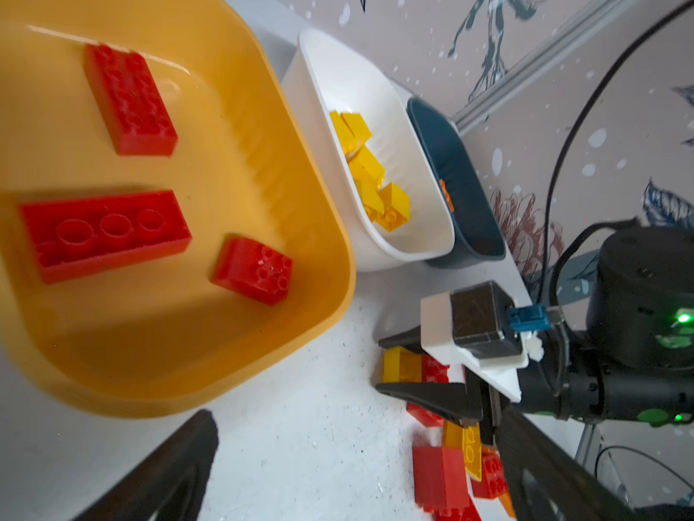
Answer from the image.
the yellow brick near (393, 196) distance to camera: 33.6 centimeters
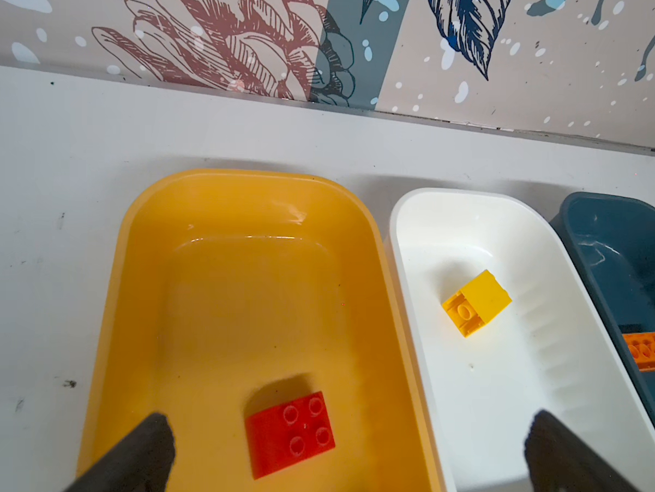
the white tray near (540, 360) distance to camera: 31.4 centimeters
